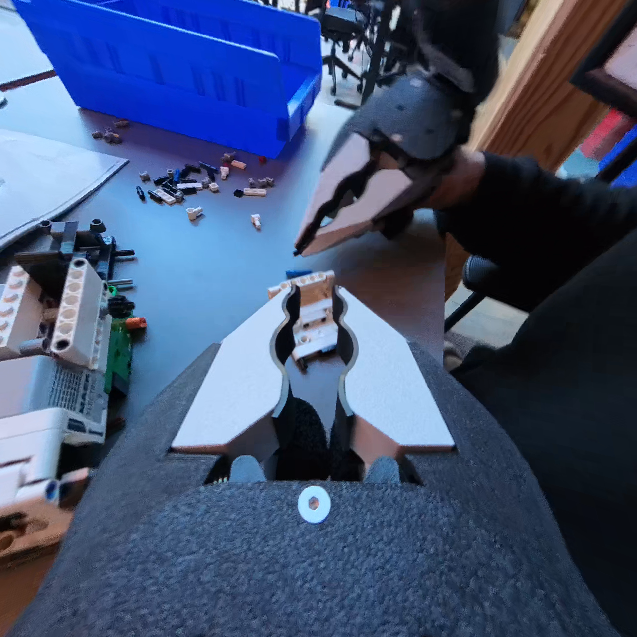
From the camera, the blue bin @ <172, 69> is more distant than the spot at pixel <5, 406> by 0.19 metres.
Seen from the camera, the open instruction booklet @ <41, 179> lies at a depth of 0.26 metres.
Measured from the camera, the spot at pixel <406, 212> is 0.23 metres away.
